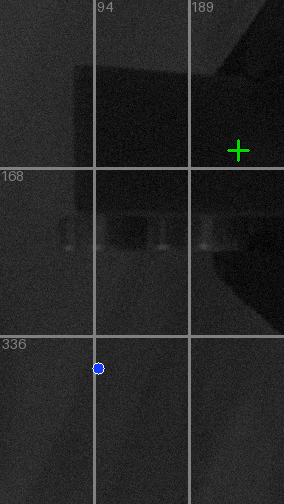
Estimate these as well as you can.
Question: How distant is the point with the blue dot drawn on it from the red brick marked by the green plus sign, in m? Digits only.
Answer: 0.073

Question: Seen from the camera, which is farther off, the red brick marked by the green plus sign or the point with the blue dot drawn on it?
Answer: point with the blue dot drawn on it

